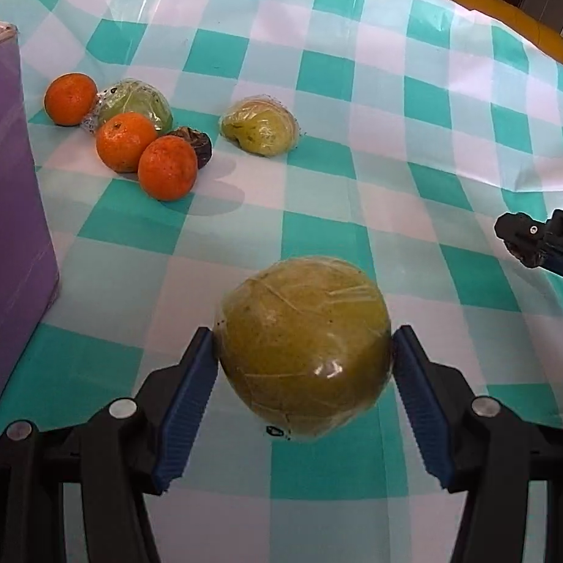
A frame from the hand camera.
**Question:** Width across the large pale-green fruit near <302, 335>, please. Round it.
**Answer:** 5 centimetres

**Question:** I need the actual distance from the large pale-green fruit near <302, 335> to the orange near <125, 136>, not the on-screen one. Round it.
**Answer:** 18 centimetres

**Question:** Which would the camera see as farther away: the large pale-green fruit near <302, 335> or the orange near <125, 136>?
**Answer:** The orange

